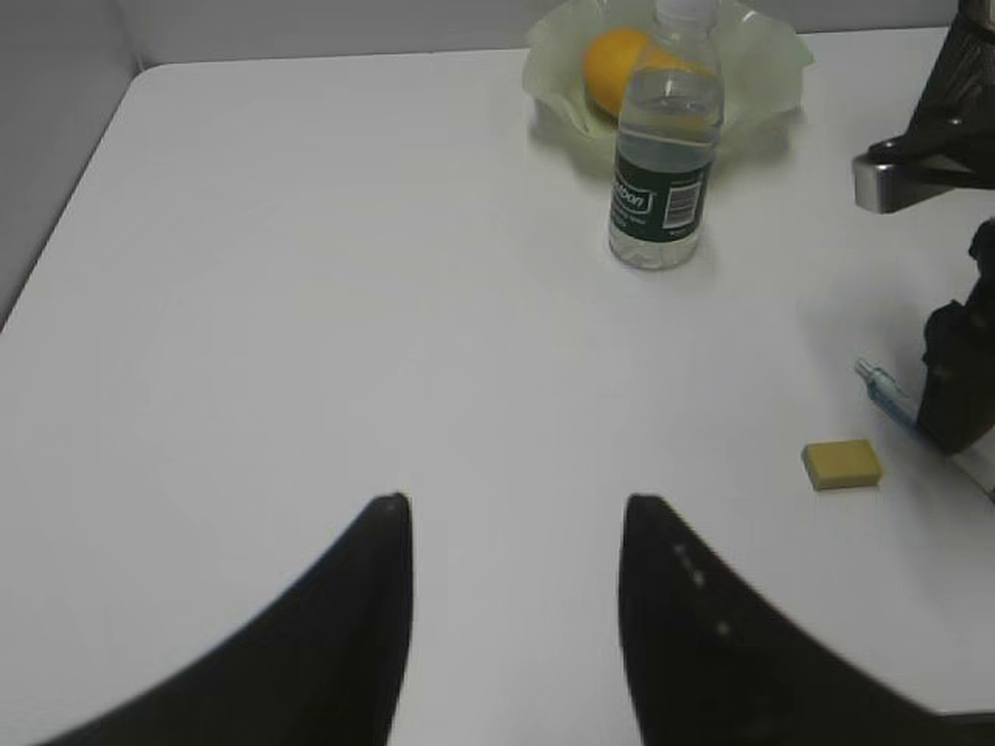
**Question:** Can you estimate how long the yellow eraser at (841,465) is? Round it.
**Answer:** 4 cm

